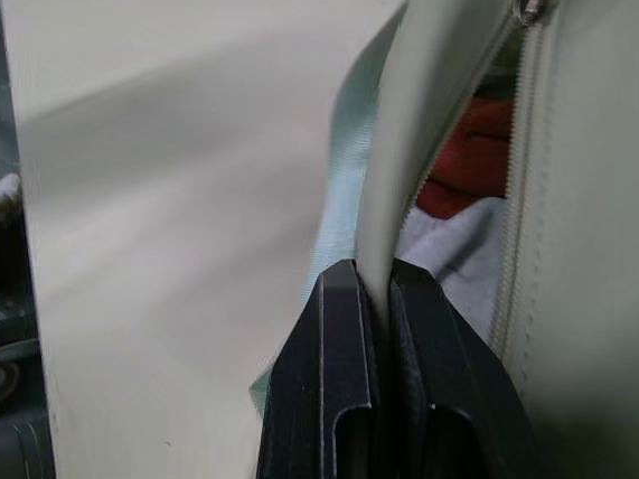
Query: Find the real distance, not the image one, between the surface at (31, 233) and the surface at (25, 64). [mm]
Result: ~138 millimeters
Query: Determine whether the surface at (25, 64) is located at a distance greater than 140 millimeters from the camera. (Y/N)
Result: Y
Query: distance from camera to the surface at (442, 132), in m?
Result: ~0.08 meters
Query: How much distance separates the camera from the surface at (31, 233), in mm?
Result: ~263 millimeters
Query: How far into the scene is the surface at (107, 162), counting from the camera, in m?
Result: ~0.28 meters
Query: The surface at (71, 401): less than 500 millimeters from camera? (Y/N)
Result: Y
